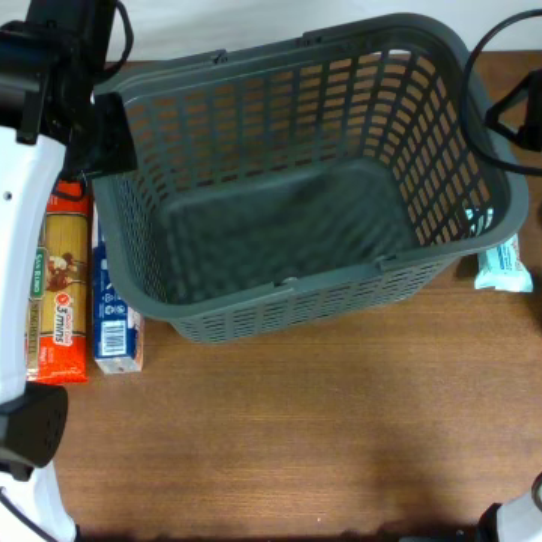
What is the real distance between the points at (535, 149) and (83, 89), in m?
0.37
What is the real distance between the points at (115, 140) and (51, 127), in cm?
17.2
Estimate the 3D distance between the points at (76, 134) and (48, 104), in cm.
8.0
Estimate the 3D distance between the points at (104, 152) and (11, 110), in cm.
18.5
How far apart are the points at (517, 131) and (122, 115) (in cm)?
34.5
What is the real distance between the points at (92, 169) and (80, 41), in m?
0.14
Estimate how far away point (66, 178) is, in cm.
61.2
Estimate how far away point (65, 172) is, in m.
0.61
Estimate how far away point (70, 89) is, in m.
0.45
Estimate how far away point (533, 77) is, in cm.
56.7
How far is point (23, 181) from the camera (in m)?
0.43
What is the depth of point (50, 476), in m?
0.60
